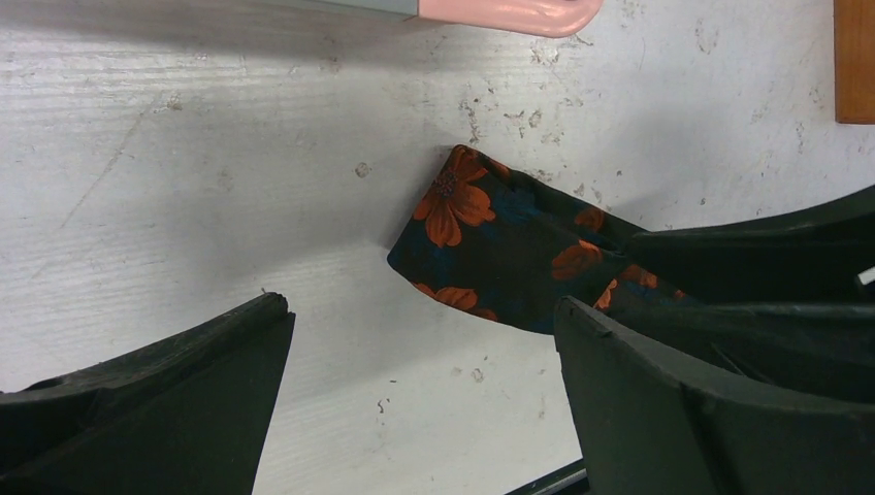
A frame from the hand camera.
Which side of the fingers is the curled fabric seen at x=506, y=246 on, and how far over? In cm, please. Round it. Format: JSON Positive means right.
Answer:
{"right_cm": 4}
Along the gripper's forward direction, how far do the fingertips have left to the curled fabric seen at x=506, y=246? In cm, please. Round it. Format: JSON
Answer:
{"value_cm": 7}
